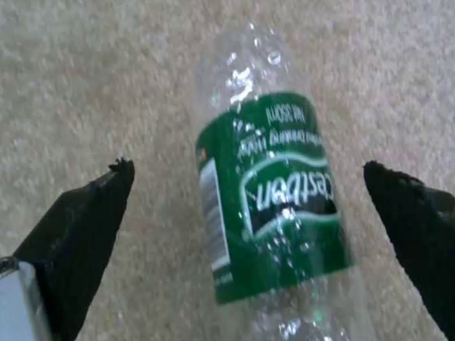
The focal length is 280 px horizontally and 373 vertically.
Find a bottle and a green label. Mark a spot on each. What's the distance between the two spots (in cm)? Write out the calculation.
Bottle: pixel (290, 293), depth: about 9.7 cm
Green label: pixel (275, 235), depth: about 9.9 cm
Gap in the image plane: about 1.6 cm
Depth gap = 9.9 - 9.7 = 0.2 cm
Straight-line distance = sqrt(gap in the image plane^2 + depth gap^2) = sqrt(1.6^2 + 0.2^2) = 1.6 cm
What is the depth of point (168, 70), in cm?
18.9
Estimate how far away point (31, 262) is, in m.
0.069
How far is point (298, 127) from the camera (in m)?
0.109
